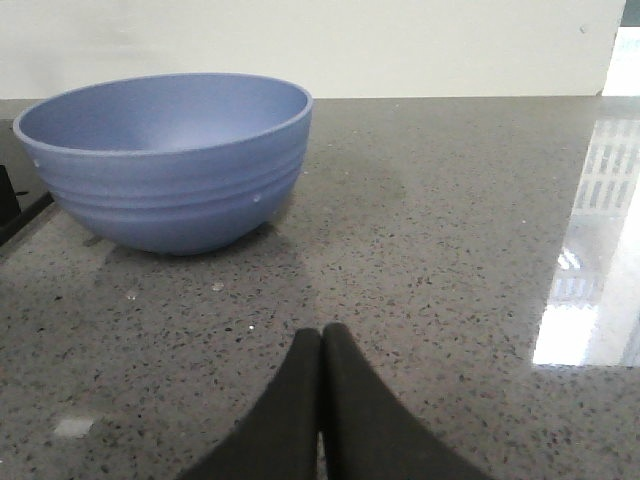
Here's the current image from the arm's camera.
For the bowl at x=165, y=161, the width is 12.2 cm.
